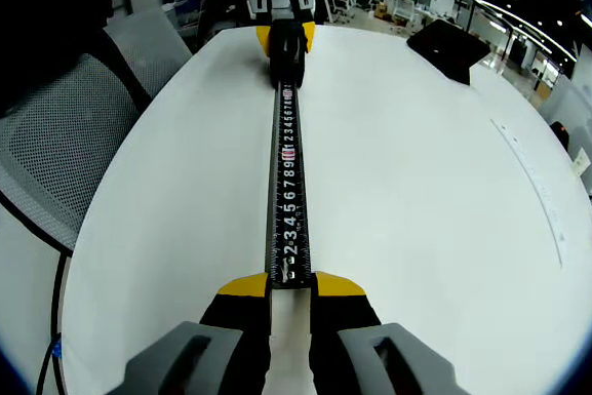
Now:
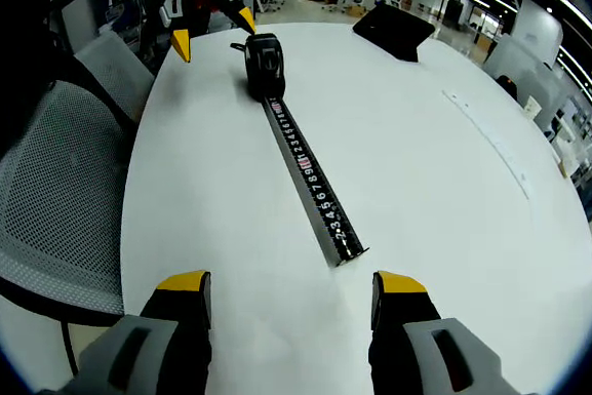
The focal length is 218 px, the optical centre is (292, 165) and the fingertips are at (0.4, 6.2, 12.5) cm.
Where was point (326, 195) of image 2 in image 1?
[296, 196]
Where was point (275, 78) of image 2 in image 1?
[293, 63]
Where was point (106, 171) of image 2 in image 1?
[112, 133]
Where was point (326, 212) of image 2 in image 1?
[286, 217]
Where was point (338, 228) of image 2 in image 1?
[292, 237]
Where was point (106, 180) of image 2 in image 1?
[109, 140]
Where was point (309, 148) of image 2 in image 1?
[301, 140]
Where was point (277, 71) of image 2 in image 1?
[296, 56]
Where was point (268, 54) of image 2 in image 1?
[287, 37]
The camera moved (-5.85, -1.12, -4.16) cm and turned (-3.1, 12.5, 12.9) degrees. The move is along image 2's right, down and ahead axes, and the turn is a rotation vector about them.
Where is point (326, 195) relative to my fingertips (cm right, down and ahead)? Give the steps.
Same point in image 1: (296, 196)
Lens distortion: small
Corrected for the turn = (296, 196) rotated by (3.1, -12.5, -12.9) degrees = (254, 188)
Disparity in x = 254 − 326 = -72 px
Pixels from centre = 254 − 292 = -38 px
Depth = (focal length × move right − pixels from centre × move ahead) / disparity = (218 × (-5.85) − (-38) × (-4.16)) / (-72) = (-1275.3 − 158.08) / (-72) = -1433.38 / (-72) = 19.9 cm
Right of the camera = (x − centre x) × depth / focal length = (326 − 292) × 19.9 / 218 = 3.1 cm
Down from the camera = (y − centre y) × depth / focal length = (195 − 165) × 19.9 / 218 = 2.7 cm
Offset = (right, down, depth) − fingertips = (3.1, 2.7, 19.9) − (0.4, 6.2, 12.5) = (2.7, -3.5, 7.4) cm
Between the fingers? no
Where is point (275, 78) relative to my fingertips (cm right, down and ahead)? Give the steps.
Same point in image 1: (293, 63)
Lens distortion: small
Corrected for the turn = (293, 63) rotated by (3.1, -12.5, -12.9) degrees = (218, 52)
Disparity in x = 218 − 275 = -57 px
Pixels from centre = 218 − 292 = -74 px
Depth = (focal length × move right − pixels from centre × move ahead) / disparity = (218 × (-5.85) − (-74) × (-4.16)) / (-57) = (-1275.3 − 307.84) / (-57) = -1583.14 / (-57) = 27.8 cm
Right of the camera ≈ -2.4 cm
Down from the camera ≈ -11.8 cm
Offset = (right, down, depth) − fingertips = (-2.4, -11.8, 27.8) − (0.4, 6.2, 12.5) = (-2.8, -18.0, 15.3) cm
Between the fingers? no
